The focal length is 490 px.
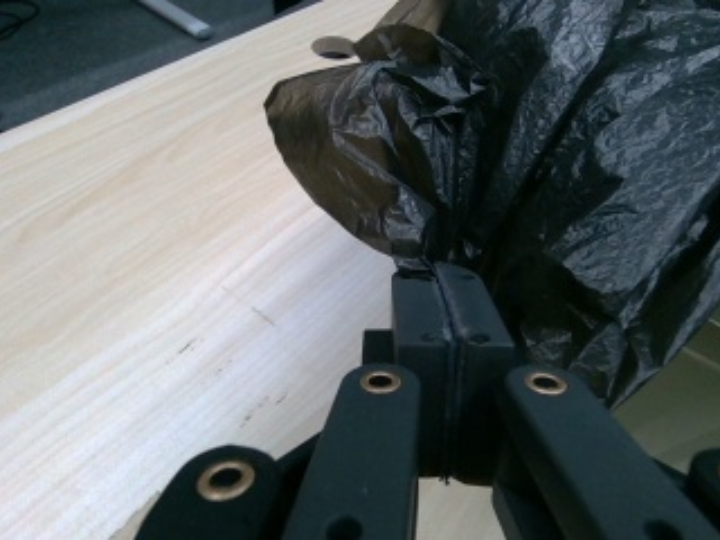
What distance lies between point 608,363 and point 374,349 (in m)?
0.052

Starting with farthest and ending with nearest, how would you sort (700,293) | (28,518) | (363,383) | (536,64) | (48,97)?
(48,97) > (28,518) > (536,64) > (700,293) > (363,383)

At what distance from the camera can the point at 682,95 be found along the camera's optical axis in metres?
0.116

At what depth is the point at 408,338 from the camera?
82mm

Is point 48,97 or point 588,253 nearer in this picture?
point 588,253

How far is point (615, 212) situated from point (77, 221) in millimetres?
352

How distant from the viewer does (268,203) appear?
0.371m

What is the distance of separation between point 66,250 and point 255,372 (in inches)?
6.26

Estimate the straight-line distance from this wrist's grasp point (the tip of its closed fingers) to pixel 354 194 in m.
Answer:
0.036

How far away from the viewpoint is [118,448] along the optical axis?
0.837 feet

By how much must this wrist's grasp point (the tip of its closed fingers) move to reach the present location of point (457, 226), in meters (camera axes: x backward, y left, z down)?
(-0.008, -0.008, -0.018)

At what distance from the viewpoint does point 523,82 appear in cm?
12.0

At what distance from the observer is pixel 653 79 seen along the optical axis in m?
0.119

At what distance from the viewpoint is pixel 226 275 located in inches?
12.85

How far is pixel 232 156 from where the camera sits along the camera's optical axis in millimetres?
401

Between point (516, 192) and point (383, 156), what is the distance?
3.3 centimetres

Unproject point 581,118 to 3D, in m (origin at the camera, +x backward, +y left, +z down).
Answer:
(-0.114, -0.053, -0.037)

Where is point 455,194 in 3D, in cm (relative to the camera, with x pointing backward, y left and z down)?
(-11.9, -2.4, -1.8)

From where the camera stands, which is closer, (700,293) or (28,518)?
(700,293)

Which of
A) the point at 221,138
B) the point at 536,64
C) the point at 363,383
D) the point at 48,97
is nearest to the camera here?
the point at 363,383

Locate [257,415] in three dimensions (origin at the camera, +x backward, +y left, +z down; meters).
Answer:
(-0.269, 0.055, 0.079)

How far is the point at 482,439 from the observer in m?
0.081

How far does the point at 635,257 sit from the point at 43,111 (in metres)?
1.794

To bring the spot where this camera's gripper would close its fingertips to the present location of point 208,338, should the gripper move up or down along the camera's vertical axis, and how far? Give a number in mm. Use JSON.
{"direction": "down", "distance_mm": 33}

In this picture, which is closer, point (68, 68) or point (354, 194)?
point (354, 194)

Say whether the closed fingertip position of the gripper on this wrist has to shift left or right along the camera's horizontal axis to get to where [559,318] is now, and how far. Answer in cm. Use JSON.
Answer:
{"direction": "right", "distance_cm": 3.0}

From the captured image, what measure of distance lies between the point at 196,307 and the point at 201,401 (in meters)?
0.064
